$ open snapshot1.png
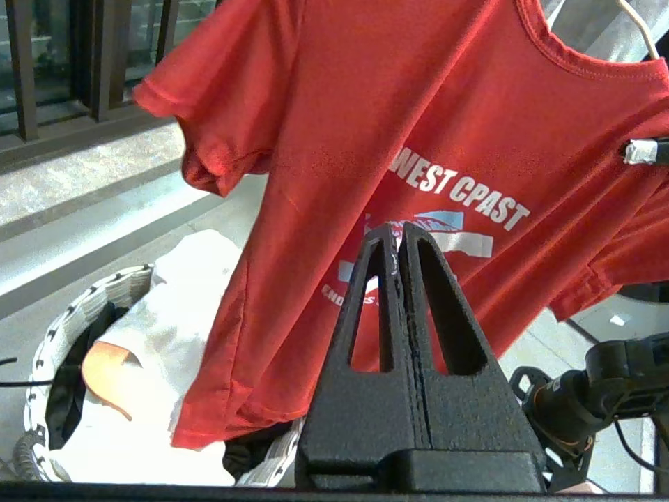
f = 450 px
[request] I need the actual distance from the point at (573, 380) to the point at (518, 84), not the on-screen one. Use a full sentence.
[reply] In the real scene, the point at (573, 380) and the point at (518, 84) are separated by 45.2 cm, point to point.
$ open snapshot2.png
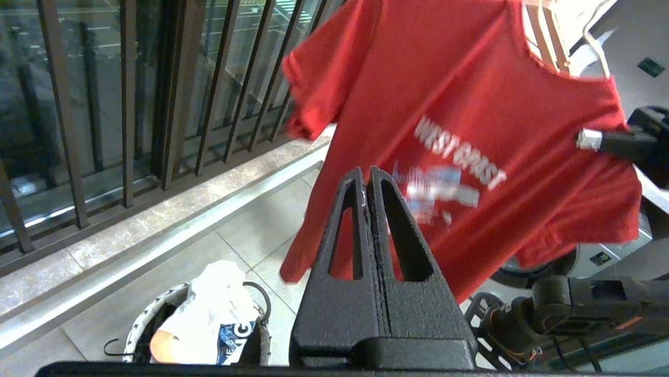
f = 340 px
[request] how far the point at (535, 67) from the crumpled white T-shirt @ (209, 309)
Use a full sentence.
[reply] The distance of the point at (535, 67) from the crumpled white T-shirt @ (209, 309) is about 91.2 cm.
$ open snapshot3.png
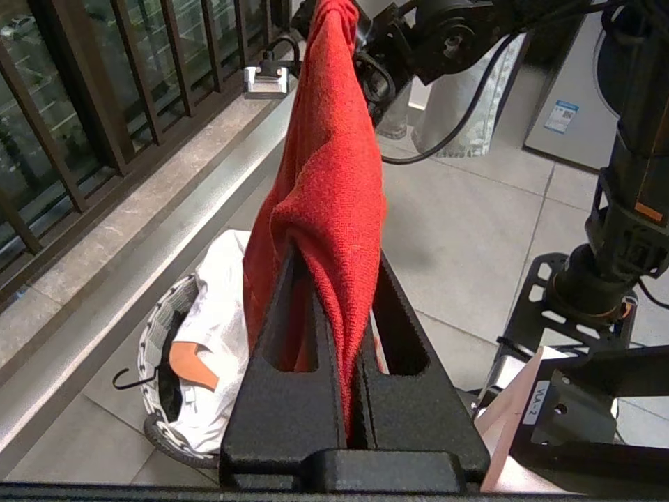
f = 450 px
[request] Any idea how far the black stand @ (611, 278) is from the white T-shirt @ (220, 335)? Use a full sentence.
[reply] The estimated distance from the white T-shirt @ (220, 335) to the black stand @ (611, 278) is 59.9 cm.
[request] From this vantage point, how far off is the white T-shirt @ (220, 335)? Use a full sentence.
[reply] The white T-shirt @ (220, 335) lies at roughly 79.0 cm from the camera.
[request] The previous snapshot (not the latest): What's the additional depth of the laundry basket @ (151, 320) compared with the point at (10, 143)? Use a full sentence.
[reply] Taking the point at (10, 143) as the reference, the laundry basket @ (151, 320) is farther away by 23.8 cm.
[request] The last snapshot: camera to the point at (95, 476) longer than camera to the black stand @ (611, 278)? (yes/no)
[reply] Yes
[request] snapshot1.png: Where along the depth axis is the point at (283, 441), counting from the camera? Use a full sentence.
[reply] The estimated depth of the point at (283, 441) from the camera is 61.2 cm.
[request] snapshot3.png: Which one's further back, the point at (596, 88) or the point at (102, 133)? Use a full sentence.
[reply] Out of the point at (596, 88) and the point at (102, 133), the one further from the camera is the point at (596, 88).
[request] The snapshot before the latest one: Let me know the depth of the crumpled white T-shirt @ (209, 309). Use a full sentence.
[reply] Relative to the camera, the crumpled white T-shirt @ (209, 309) sits at a depth of 92.1 cm.
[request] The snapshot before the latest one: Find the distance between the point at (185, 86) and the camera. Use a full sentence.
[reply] The point at (185, 86) sits 91.4 cm from the camera.
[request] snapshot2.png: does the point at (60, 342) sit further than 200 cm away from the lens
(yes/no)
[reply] No
